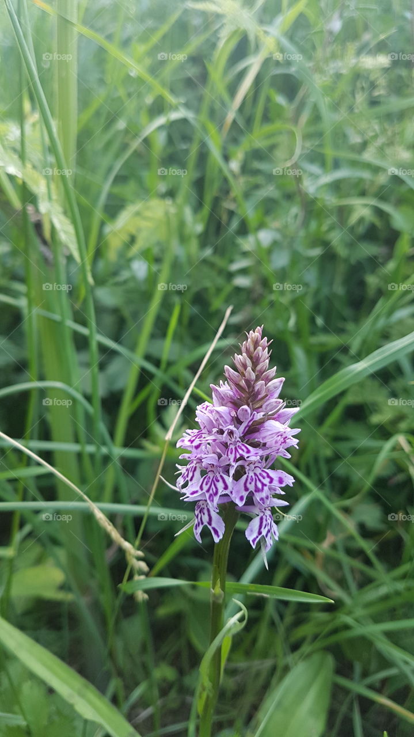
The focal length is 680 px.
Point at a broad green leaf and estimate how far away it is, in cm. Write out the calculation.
Position in the image: (229, 589)
Opposite edges: (120, 587), (332, 601)
Apparent span = √((332 − 120)² + (601 − 587)²) = 212 px
Physical span ≈ 7.4 cm
Distance = focal length × physical span / apparent span = 680 × 7.4 / 212 = 23.7 cm
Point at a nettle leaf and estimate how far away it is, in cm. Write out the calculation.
Position in the image: (140, 225)
Opposite edges: (109, 246), (174, 205)
Apparent span = √((174 − 109)² + (246 − 205)²) = 77 px
Physical span ≈ 4.4 cm
Distance = focal length × physical span / apparent span = 680 × 4.4 / 77 = 38.9 cm
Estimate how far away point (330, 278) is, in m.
0.467
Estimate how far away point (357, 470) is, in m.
0.386
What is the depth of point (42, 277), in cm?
34.6
